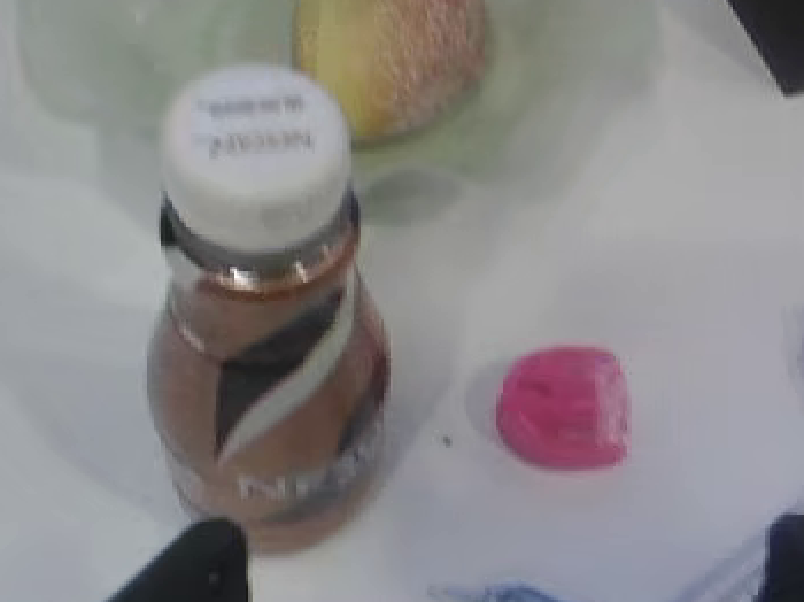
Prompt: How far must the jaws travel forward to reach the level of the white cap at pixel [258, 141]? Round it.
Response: The white cap at pixel [258, 141] is 9cm ahead.

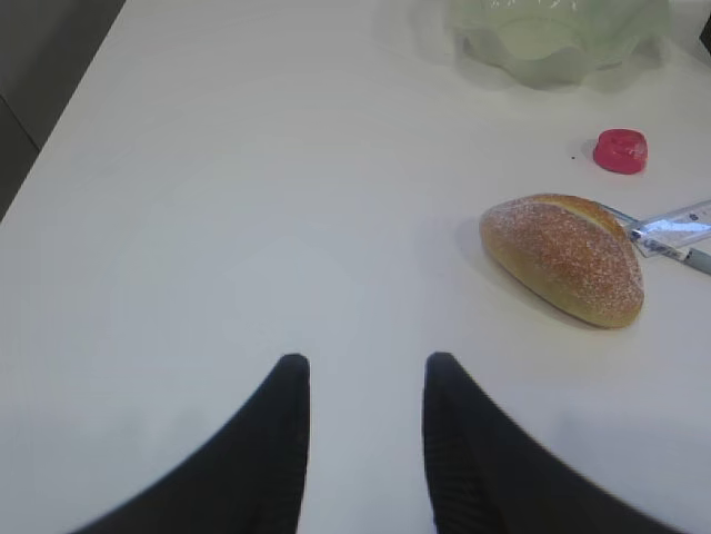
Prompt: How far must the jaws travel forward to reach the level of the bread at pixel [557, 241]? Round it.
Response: The bread at pixel [557, 241] is 22cm ahead.

